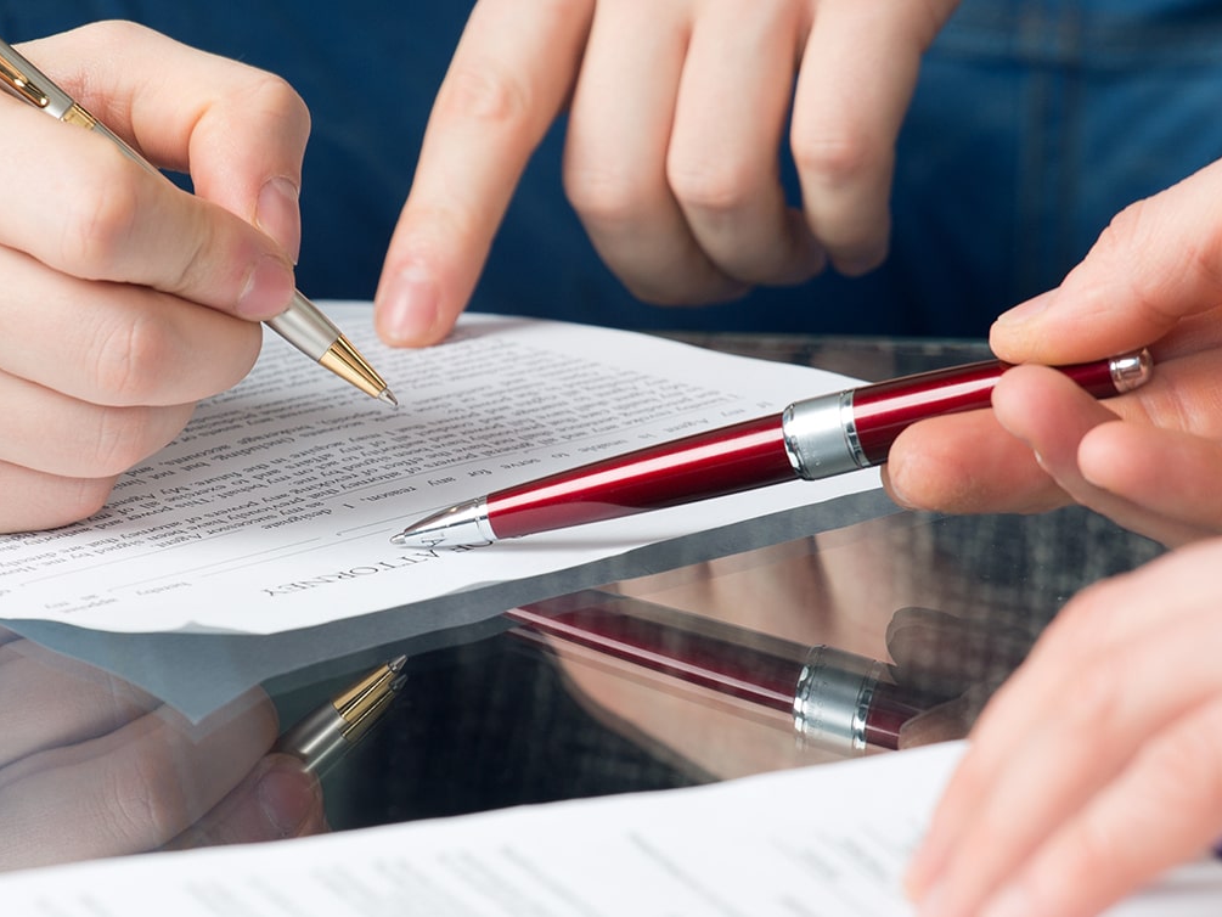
Input: open gripper how much for the red ballpoint pen @ [750, 451]?
Output: 10 mm
Input: Report the longest visible dimension of the red ballpoint pen @ [750, 451].
Output: 124 mm
